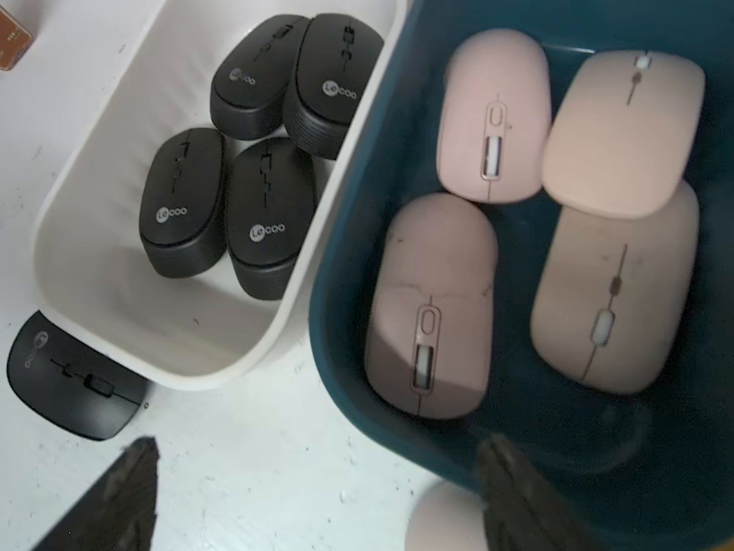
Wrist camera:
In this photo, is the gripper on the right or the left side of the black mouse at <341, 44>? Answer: Left.
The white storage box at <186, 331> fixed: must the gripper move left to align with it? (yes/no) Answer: Yes.
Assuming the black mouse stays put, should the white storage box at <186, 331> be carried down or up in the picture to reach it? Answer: Up.
